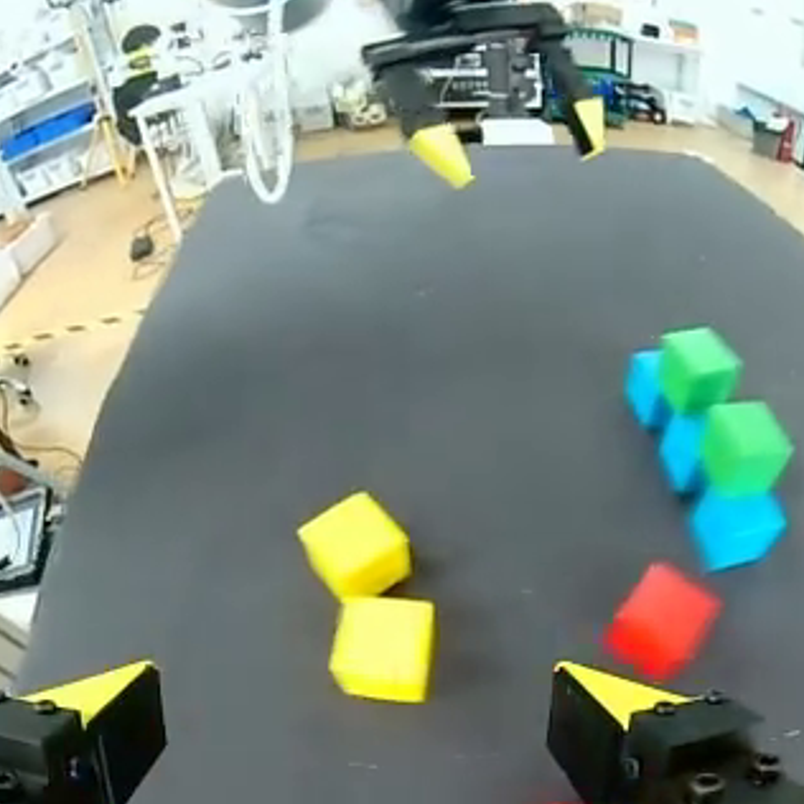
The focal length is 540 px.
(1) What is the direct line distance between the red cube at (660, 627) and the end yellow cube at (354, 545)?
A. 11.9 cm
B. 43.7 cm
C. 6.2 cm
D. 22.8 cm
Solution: A
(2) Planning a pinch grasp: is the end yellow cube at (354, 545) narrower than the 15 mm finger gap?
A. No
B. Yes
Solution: A
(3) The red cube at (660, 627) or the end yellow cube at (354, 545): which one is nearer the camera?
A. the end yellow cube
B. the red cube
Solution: B
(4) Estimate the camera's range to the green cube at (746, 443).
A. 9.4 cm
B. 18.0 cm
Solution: B
